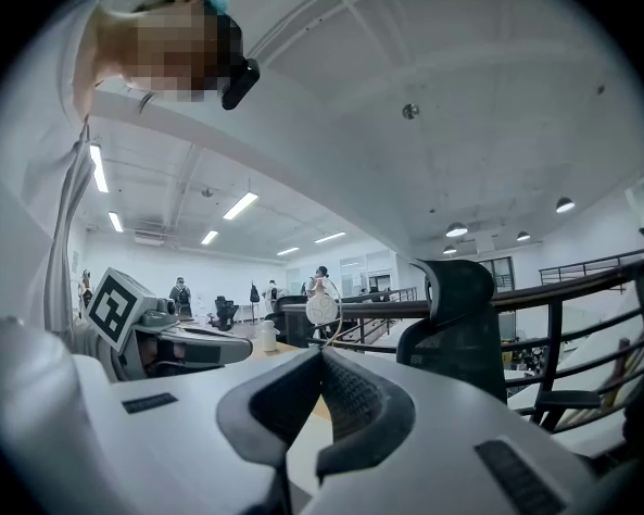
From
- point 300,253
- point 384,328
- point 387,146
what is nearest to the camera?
point 387,146

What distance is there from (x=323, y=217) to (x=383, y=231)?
5.343 ft

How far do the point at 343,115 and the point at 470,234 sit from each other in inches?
188.90

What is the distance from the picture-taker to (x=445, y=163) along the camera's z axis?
7.610ft

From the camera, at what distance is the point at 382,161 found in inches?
99.26

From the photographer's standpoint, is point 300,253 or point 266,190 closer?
point 266,190

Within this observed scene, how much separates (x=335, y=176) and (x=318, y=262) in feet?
11.676

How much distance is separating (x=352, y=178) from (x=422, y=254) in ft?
13.906

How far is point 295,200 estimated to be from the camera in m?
3.374

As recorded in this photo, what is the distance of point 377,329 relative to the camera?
102.30 inches

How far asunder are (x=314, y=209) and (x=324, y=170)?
197.4cm

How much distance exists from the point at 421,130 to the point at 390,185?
1258 mm

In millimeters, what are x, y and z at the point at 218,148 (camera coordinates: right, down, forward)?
(-760, -812, 980)

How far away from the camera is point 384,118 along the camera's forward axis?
5.921ft

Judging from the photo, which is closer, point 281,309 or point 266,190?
point 281,309

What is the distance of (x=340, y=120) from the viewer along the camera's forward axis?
1867 mm

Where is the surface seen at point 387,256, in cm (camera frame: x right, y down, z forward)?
(187.6, -2.6, 451.3)

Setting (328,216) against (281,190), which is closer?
(281,190)

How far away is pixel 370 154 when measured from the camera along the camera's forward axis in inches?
95.22

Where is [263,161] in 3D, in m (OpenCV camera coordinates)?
(-0.483, -0.794, 1.213)

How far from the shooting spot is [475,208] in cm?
328.5

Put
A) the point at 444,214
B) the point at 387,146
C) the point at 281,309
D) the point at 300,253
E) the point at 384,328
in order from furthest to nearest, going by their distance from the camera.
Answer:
the point at 300,253, the point at 444,214, the point at 384,328, the point at 387,146, the point at 281,309

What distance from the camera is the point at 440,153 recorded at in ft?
7.101
